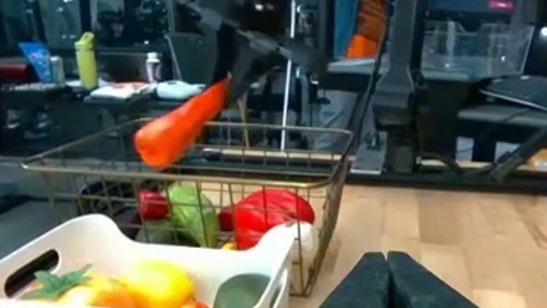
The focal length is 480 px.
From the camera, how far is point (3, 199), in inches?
~122.7 inches
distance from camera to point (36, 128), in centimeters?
~369.4 centimeters
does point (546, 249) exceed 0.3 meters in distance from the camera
yes
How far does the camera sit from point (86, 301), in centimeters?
~33.2 centimeters
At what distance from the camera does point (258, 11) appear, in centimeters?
~47.7 centimeters
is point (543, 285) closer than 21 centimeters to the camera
no
